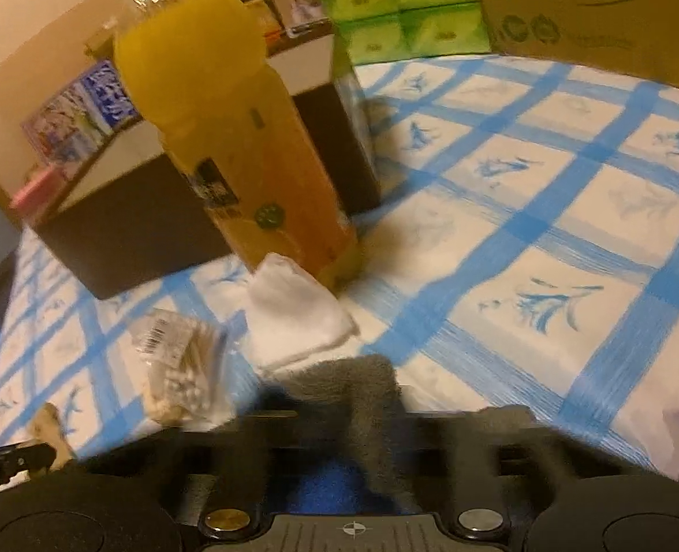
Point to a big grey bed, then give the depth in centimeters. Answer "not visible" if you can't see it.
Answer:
not visible
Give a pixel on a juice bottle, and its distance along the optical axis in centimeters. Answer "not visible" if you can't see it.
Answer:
(233, 135), 22.6 centimeters
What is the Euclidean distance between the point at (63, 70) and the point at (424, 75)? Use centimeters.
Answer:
156.8 centimeters
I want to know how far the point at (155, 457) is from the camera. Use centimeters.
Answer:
7.3 centimeters
